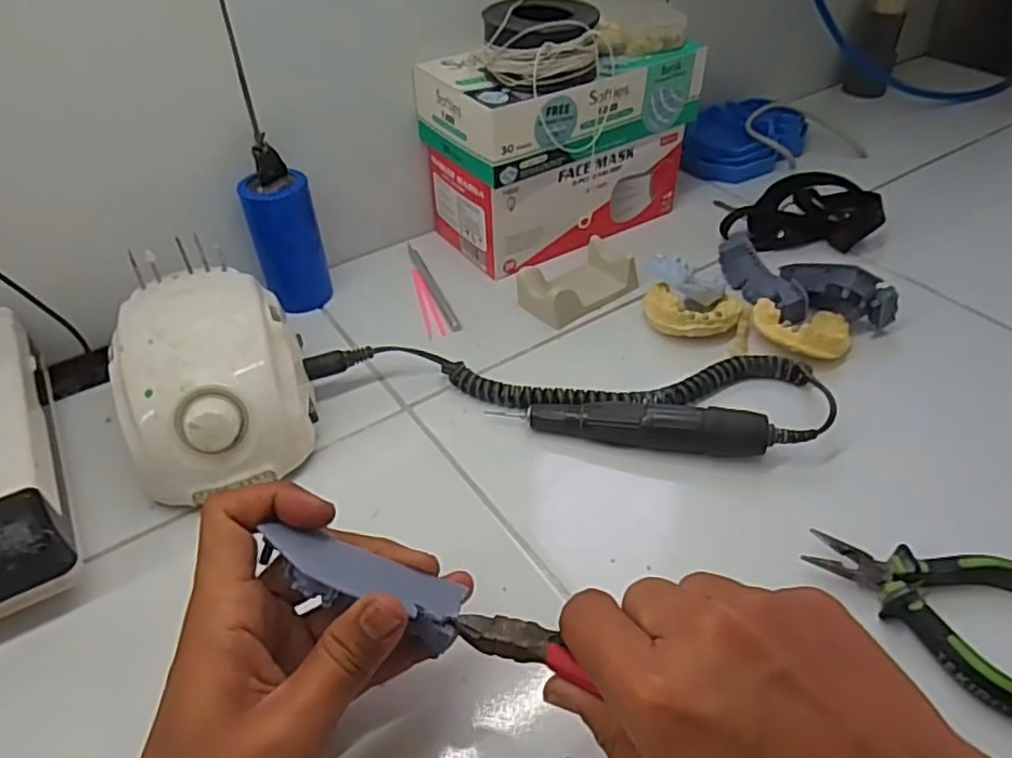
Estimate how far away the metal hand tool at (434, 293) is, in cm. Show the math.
Opposite edges: (407, 244), (458, 331)
Actual span across the view ~ 8.6 cm
Span in the image = sqrt((458 - 407)**2 + (331 - 244)**2) = 101 px
Focal length ~ 690 px
Depth = focal length * actual span / span in the image = 690 * 8.6 / 101 = 58.8 cm
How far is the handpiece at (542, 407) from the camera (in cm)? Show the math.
Opposite edges: (307, 377), (830, 394)
Actual span across the view ~ 35.7 cm
Span in the image = sqrt((830 - 307)**2 + (394 - 377)**2) = 523 px
Depth = focal length * actual span / span in the image = 690 * 35.7 / 523 = 47.1 cm
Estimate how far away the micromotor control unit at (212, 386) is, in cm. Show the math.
Opposite edges: (197, 269), (196, 506)
Actual span across the view ~ 15.1 cm
Span in the image = sqrt((197 - 196)**2 + (506 - 269)**2) = 237 px
Depth = focal length * actual span / span in the image = 690 * 15.1 / 237 = 44.0 cm
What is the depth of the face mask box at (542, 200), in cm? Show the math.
Opposite edges: (432, 211), (676, 190)
Actual span across the view ~ 22.2 cm
Span in the image = sqrt((676 - 432)**2 + (211 - 190)**2) = 245 px
Depth = focal length * actual span / span in the image = 690 * 22.2 / 245 = 62.5 cm
